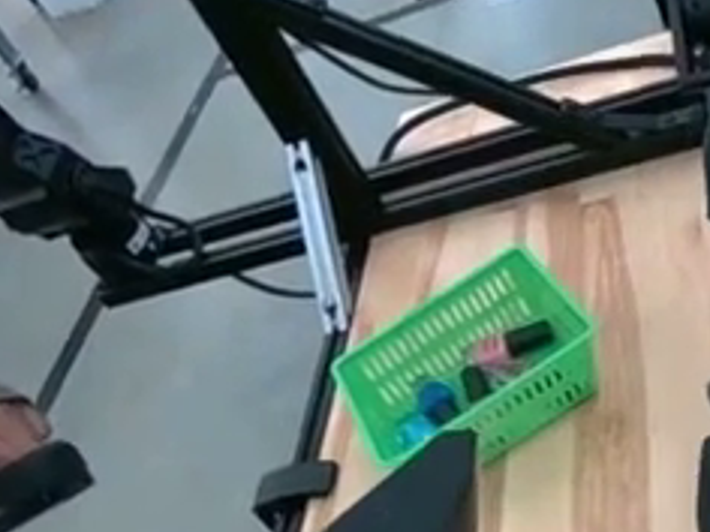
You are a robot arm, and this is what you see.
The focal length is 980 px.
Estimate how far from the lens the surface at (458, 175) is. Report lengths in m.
0.82 m
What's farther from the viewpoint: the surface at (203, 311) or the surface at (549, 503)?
The surface at (203, 311)
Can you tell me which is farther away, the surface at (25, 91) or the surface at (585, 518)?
The surface at (25, 91)
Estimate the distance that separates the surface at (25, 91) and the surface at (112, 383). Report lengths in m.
2.13 m
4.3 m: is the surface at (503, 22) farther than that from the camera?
Nope
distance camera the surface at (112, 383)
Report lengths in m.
2.52 m
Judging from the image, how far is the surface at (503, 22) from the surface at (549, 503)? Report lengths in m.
2.39 m
